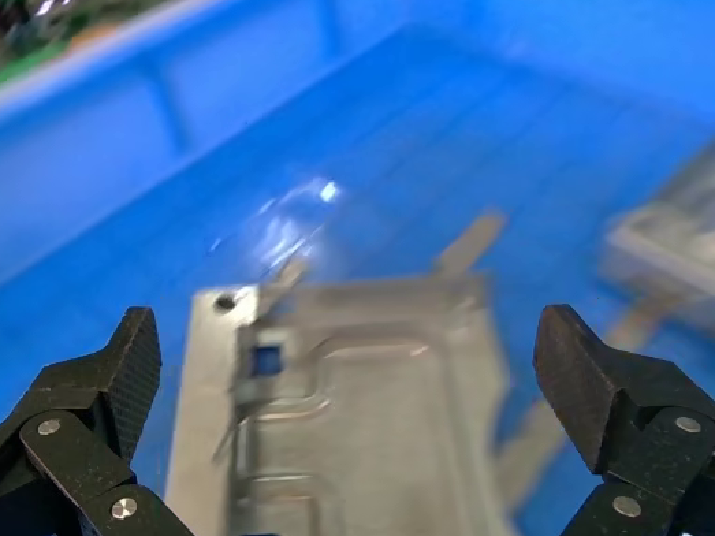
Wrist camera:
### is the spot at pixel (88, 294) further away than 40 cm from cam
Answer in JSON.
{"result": false}

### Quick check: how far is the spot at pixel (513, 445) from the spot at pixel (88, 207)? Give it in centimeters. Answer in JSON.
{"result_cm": 23.9}

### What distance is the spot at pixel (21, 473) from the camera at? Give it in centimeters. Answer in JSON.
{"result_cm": 9.7}

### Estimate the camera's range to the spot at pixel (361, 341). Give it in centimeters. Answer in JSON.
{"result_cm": 23.9}

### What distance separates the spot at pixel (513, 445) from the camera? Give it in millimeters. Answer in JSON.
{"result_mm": 213}

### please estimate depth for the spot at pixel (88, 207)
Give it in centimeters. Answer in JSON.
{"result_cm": 30.6}

